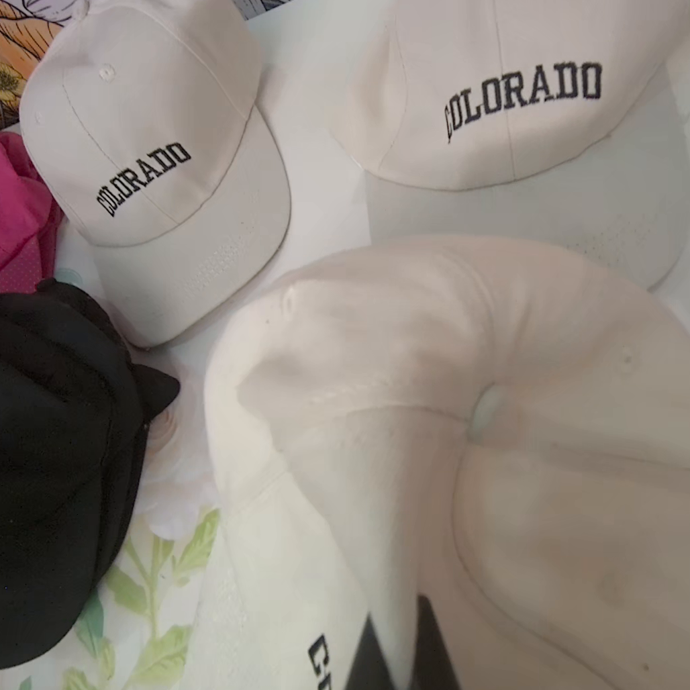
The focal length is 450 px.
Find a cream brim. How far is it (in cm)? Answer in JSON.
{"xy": [170, 276], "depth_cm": 34.1}
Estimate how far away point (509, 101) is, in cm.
22.5
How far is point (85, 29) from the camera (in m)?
0.30
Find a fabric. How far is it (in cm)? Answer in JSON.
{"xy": [148, 137], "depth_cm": 29.6}
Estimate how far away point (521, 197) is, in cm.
24.5
